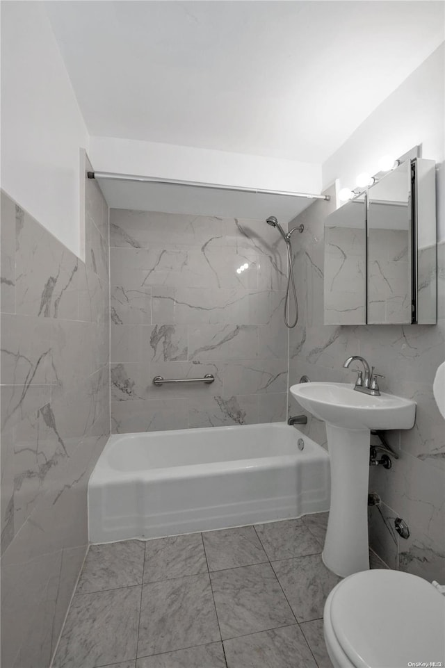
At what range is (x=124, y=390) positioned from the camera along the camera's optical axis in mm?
2447

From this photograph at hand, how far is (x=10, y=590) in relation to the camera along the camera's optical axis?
82cm

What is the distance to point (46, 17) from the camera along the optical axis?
46.0 inches

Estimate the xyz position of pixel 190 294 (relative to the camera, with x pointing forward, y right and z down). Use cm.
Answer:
(254, -27, -34)

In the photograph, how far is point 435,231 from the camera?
1285 mm

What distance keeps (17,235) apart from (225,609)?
5.53ft

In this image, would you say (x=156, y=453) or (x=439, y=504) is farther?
(x=156, y=453)

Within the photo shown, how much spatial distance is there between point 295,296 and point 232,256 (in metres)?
0.64

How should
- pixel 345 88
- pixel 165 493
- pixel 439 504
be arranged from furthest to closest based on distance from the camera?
1. pixel 165 493
2. pixel 345 88
3. pixel 439 504

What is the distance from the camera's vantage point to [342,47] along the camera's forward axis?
1.29 m

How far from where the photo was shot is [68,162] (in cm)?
144

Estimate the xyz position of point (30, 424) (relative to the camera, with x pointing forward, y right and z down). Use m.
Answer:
(0.95, -0.61, 0.29)

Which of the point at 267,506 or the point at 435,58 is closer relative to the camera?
the point at 435,58

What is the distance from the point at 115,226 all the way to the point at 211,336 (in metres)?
1.18

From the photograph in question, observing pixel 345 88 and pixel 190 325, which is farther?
pixel 190 325

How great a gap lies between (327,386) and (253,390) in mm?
1008

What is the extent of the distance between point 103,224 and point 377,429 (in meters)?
2.17

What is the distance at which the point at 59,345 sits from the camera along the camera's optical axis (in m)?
1.24

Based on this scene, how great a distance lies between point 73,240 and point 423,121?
5.65 feet

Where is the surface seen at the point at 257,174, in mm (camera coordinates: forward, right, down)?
(2143, 251, -1145)

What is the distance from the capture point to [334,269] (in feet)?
6.40

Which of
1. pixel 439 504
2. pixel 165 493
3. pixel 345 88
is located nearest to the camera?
pixel 439 504

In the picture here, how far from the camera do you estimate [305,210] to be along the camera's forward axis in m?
2.43
